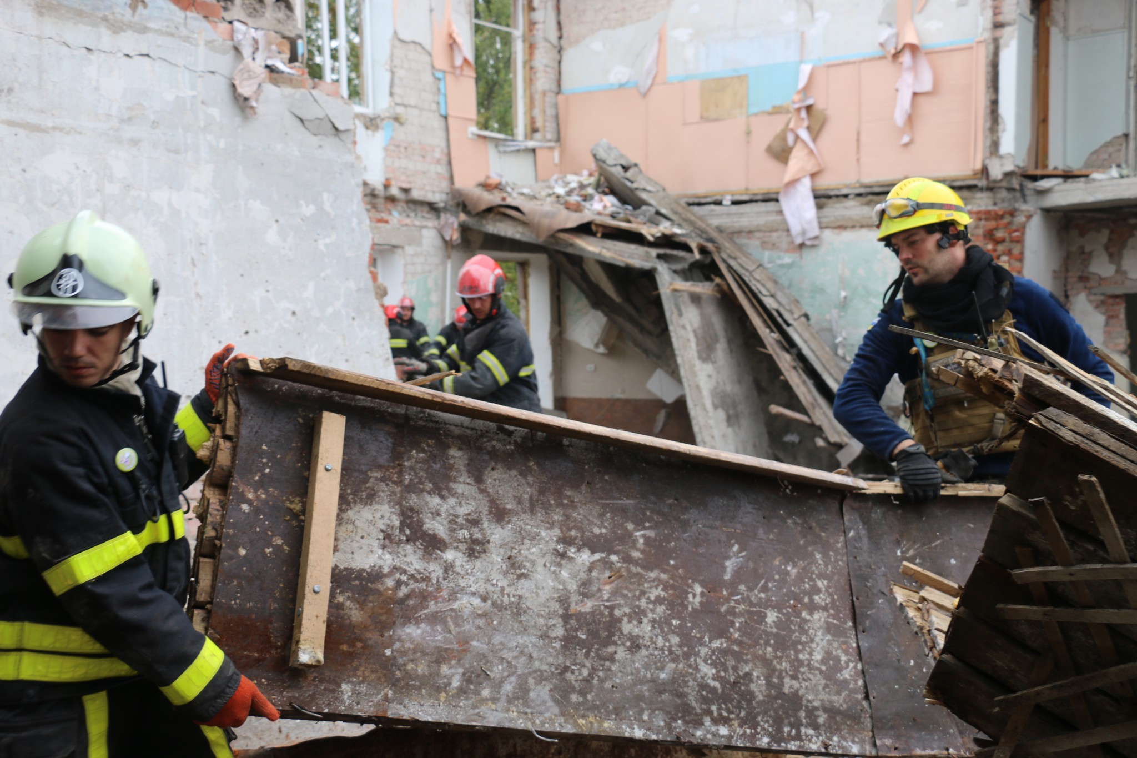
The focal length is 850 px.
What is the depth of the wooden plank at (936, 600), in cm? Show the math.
Opposite edges: (920, 590), (955, 607)
Real size: about 12.0 cm
Size in pixels = sqrt((955 - 920)^2 + (607 - 590)^2) = 39 px
Depth = focal length * real size / size in pixels = 850 * 12.0 / 39 = 261.5 cm
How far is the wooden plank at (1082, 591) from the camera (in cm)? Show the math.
Opposite edges: (1037, 498), (1130, 702)
Real size: about 42.4 cm
Size in pixels = sqrt((1130 - 1037)^2 + (702 - 498)^2) = 224 px
Depth = focal length * real size / size in pixels = 850 * 42.4 / 224 = 160.9 cm
